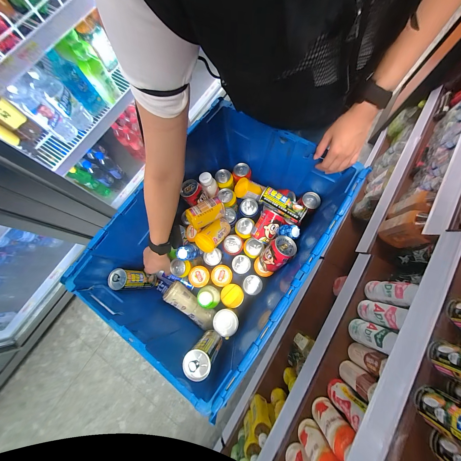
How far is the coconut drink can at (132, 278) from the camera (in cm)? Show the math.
Edge pixels: (107, 279), (156, 279)
True size ≈ 14.1 cm
Size in pixels = 156 − 107 = 49 px
Focal length ≈ 200 px
Distance from the camera = focal length × true size / size in pixels = 200 × 14.1 / 49 = 57.6 cm
